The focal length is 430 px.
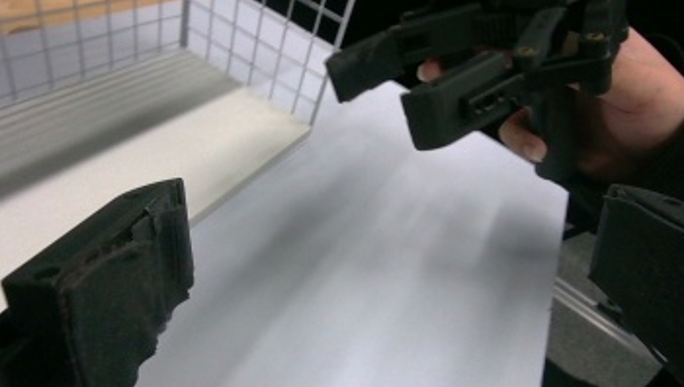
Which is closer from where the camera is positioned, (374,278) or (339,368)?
(339,368)

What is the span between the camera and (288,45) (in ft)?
1.632

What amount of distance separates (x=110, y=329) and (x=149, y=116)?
0.293 m

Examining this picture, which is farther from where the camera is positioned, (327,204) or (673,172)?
(327,204)

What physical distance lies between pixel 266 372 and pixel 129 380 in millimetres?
178

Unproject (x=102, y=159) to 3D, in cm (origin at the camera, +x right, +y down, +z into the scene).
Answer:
(-15.9, -2.3, 28.3)

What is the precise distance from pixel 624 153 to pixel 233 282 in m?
0.236

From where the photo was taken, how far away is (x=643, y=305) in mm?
75

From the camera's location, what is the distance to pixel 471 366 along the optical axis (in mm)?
279

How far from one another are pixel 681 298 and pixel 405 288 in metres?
0.244

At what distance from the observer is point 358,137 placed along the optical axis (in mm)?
418

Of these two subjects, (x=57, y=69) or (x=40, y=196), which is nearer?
(x=40, y=196)

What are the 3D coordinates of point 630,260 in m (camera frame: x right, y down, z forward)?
(0.053, 0.013, 0.077)

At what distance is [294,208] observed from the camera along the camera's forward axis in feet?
1.071

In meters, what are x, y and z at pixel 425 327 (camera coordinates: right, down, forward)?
(0.057, 0.091, 0.289)

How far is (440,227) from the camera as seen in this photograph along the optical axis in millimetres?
364

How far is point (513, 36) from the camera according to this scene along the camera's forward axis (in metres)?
0.200

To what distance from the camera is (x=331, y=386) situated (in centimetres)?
24.2

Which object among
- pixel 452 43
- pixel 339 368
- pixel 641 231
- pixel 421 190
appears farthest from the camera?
pixel 421 190

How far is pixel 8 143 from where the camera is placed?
268mm

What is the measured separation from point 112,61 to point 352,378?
0.314 meters

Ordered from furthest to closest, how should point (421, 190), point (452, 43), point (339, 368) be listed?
point (421, 190)
point (339, 368)
point (452, 43)
